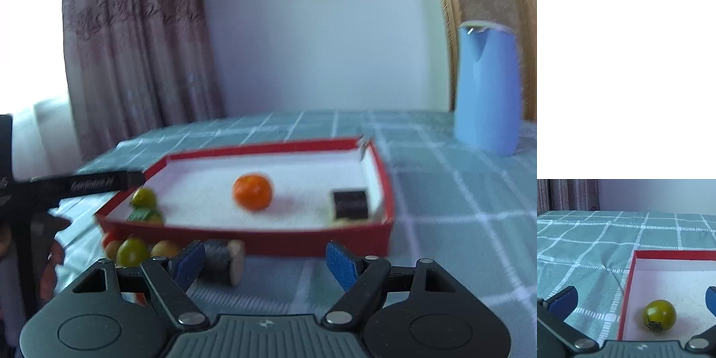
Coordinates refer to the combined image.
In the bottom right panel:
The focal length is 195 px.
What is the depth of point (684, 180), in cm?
111.2
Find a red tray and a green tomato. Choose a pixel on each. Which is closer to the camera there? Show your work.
Red tray: pixel (713, 254), depth ≈ 29.9 cm
Green tomato: pixel (659, 315), depth ≈ 17.9 cm
Comparison: 17.9 < 29.9
Answer: green tomato
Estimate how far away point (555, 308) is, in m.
0.098
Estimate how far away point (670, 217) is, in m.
0.600
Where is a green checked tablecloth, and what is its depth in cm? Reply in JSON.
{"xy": [569, 242], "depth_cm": 40.4}
